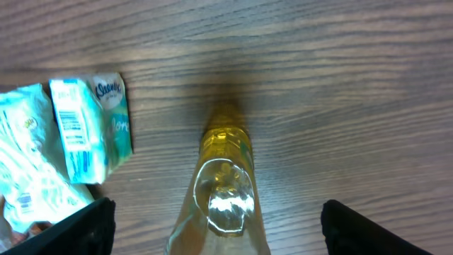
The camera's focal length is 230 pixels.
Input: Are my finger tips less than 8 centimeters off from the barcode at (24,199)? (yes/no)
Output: no
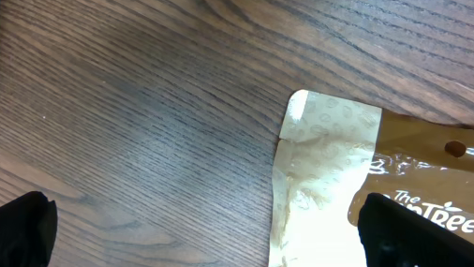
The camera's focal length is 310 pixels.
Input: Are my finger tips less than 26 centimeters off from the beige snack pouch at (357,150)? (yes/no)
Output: yes
